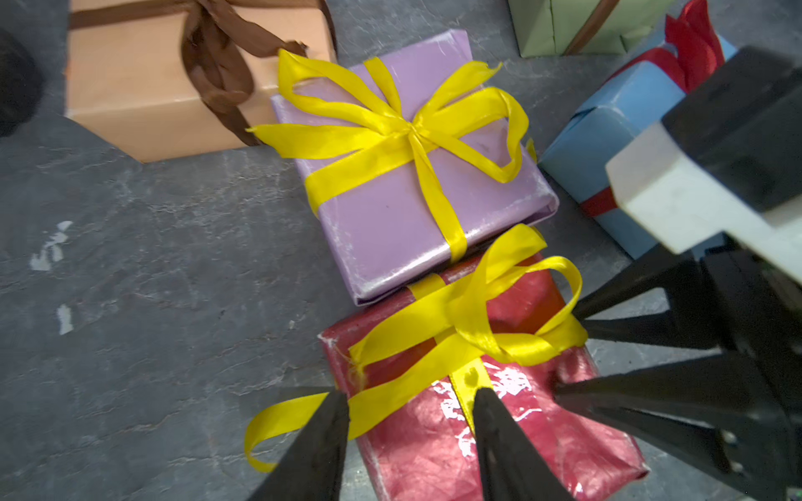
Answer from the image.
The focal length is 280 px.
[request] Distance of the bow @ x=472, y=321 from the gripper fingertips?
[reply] 2.1 inches.
